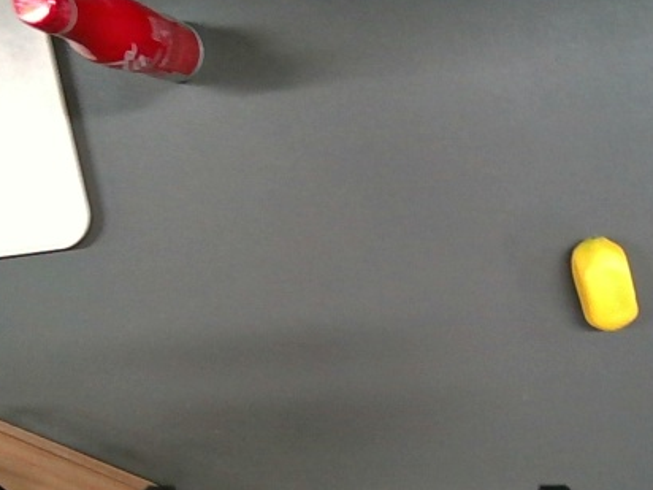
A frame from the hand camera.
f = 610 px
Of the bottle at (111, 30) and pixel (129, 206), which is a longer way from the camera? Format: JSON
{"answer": "pixel (129, 206)"}
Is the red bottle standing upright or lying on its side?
The red bottle appears to be standing upright, seen from above at an angle.
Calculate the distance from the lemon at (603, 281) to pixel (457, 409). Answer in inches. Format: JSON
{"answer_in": 7.3}
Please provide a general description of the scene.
The photo shows a largely empty grey surface viewed from above. A red bottle and a flat white item with a rounded corner are at the upper left, and a yellow, rounded object rests towards the right. Part of a brown, wood-like item is visible in the lower left corner.
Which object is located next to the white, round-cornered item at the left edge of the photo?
A red bottle is located next to the white item.
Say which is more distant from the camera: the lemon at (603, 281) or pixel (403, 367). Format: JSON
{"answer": "pixel (403, 367)"}
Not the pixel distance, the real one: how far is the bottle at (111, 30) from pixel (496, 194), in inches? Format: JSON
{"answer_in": 12.8}
